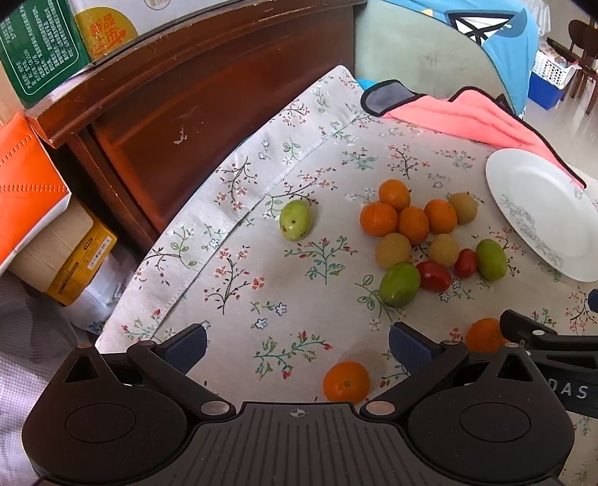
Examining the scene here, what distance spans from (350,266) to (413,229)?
0.195 feet

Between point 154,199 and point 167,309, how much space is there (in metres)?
0.100

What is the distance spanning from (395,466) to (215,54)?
11.23 inches

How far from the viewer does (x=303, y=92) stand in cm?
33.7

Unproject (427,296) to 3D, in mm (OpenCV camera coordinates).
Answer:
(101, 41, 201)

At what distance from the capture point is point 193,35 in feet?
0.538

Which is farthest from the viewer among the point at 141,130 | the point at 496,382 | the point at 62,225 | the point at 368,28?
the point at 368,28

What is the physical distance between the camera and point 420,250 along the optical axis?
0.743ft

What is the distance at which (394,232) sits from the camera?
0.223m

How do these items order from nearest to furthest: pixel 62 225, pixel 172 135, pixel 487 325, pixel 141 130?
1. pixel 487 325
2. pixel 141 130
3. pixel 172 135
4. pixel 62 225

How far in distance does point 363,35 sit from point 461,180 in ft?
1.092

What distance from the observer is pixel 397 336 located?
124 millimetres

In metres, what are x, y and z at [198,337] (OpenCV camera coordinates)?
(-0.048, 0.045, 0.124)

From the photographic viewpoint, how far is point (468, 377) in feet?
0.243

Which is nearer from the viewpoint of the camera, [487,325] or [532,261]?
[487,325]

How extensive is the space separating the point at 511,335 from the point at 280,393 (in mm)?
159

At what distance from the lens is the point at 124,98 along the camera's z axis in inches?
6.28

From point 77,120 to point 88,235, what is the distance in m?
0.236

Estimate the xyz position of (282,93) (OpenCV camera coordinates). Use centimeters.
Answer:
(-2.1, -18.4, 31.2)

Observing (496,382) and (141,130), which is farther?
(141,130)

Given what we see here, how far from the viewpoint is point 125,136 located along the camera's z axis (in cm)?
17.9

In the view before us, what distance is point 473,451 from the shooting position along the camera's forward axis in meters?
0.037

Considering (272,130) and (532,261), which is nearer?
(532,261)
